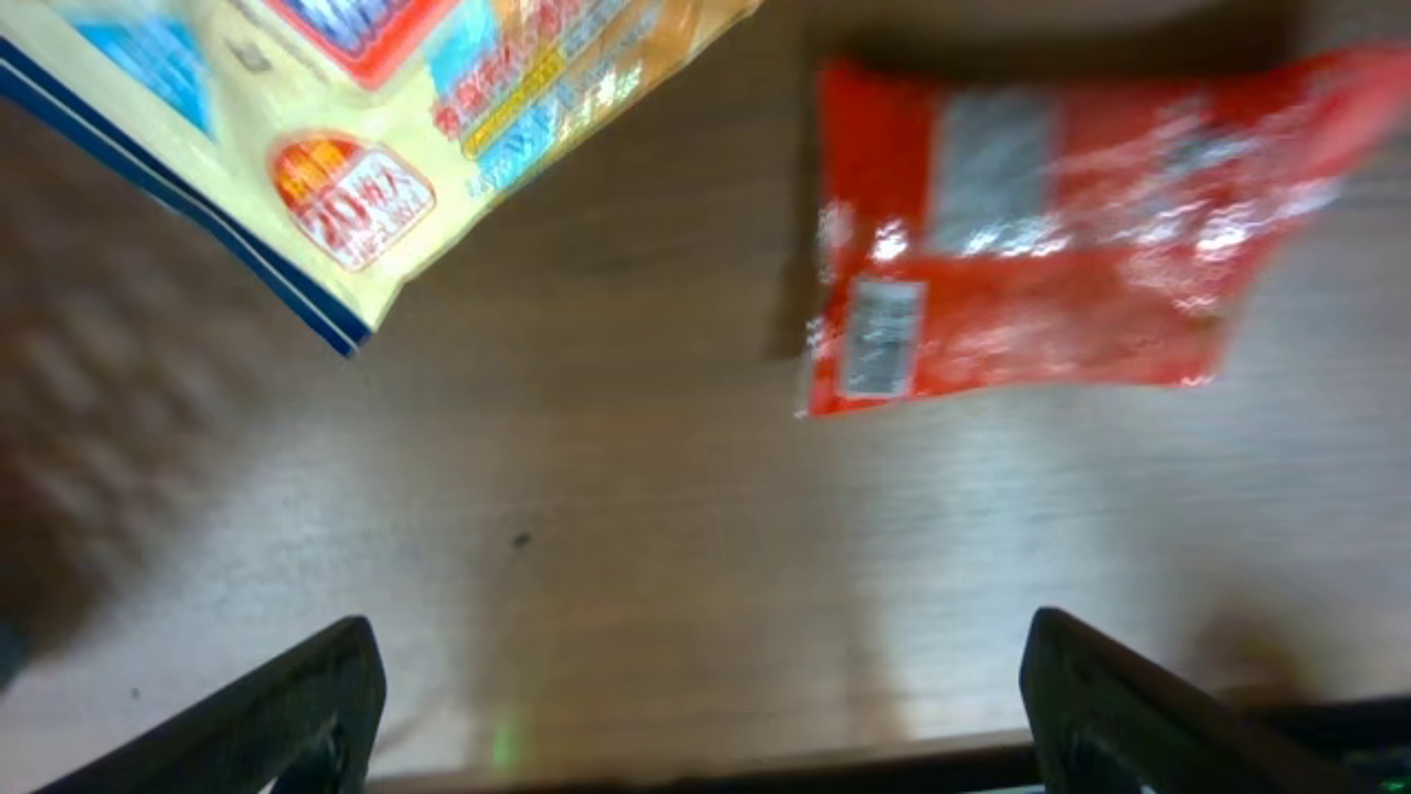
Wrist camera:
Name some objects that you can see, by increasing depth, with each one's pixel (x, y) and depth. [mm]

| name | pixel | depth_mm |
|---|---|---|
| yellow snack bag | [338, 148] | 182 |
| red plastic packet | [1076, 232] | 210 |

